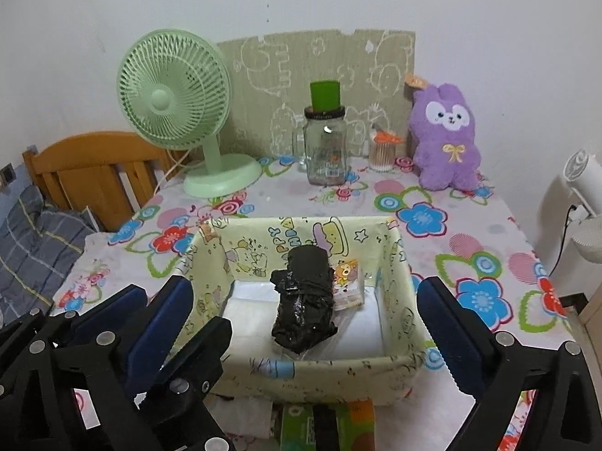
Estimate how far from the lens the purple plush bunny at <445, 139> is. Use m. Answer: 0.444 meters
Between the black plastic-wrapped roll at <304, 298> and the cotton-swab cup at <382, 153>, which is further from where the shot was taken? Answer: the cotton-swab cup
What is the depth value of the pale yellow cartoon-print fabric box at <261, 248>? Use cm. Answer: 28.2 centimeters
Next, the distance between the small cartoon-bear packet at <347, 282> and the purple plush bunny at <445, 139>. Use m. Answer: 0.342 meters
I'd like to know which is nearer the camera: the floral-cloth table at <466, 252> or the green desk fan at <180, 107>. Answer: the floral-cloth table
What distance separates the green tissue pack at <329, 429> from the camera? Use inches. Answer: 6.2 inches
